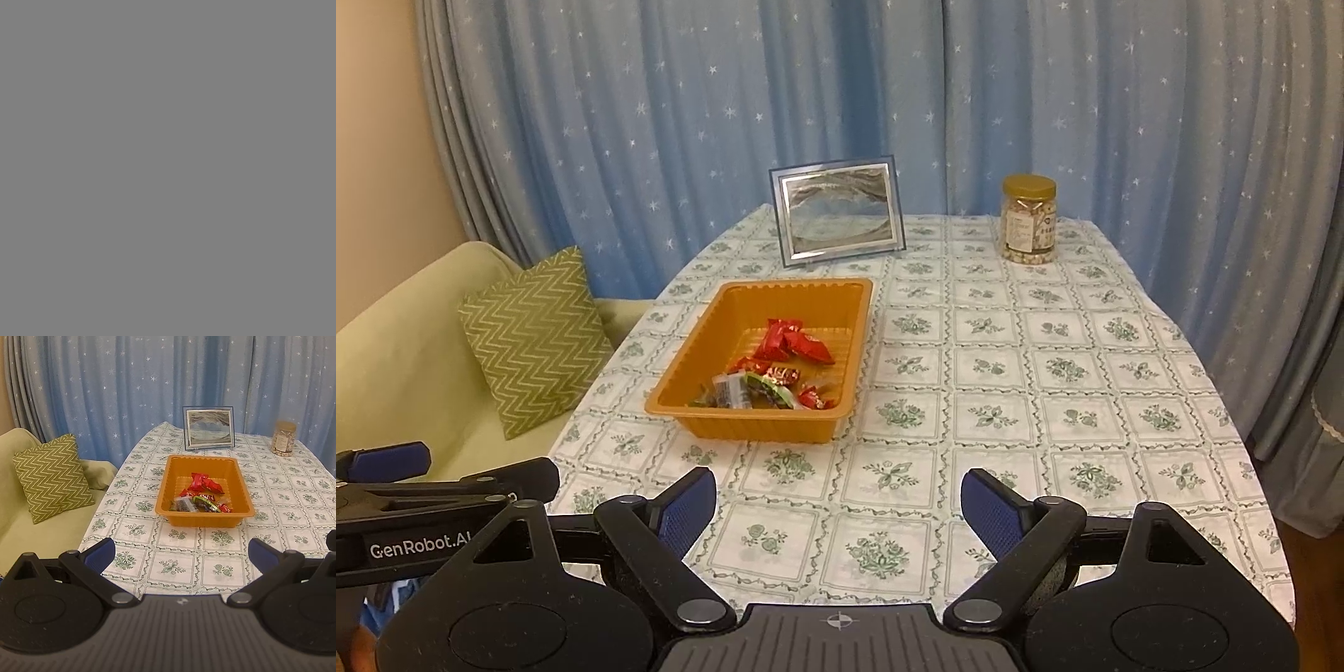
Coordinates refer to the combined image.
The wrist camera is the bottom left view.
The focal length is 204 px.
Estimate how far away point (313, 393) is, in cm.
86.3
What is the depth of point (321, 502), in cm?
53.2
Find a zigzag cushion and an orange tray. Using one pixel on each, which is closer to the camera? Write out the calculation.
Zigzag cushion: at (51, 477), depth ≈ 86.9 cm
Orange tray: at (165, 492), depth ≈ 48.1 cm
Comparison: 48.1 < 86.9
Closer: orange tray
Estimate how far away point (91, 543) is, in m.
0.406
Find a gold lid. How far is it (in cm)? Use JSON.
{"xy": [285, 425], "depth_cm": 72.4}
